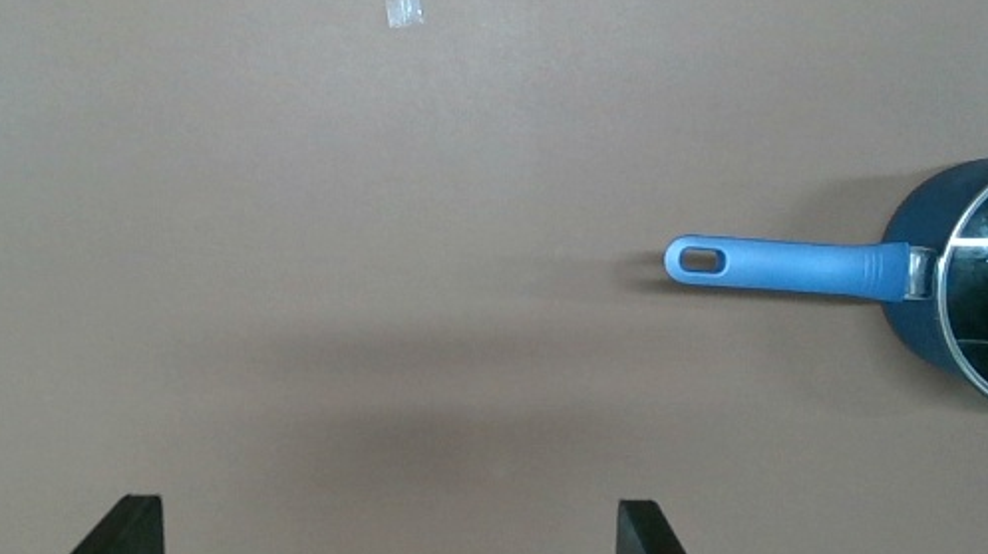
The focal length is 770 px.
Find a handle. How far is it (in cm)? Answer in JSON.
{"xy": [869, 273], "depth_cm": 46.9}
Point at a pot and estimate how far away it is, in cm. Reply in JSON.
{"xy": [967, 273], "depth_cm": 46.8}
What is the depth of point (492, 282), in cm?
56.3
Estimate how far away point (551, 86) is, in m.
0.550
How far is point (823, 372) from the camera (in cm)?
56.0
